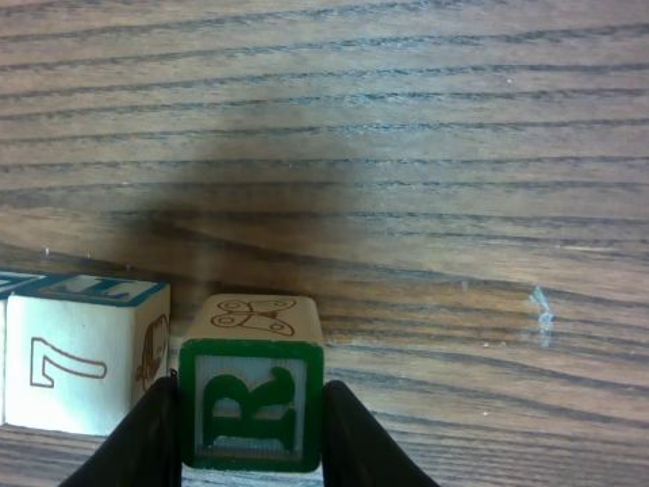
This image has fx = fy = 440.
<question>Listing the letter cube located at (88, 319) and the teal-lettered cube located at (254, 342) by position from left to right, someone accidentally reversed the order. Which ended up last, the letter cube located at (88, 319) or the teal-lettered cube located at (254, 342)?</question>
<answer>The letter cube</answer>
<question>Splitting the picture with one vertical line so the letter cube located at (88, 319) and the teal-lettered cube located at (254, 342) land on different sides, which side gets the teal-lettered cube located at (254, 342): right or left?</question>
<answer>Right</answer>
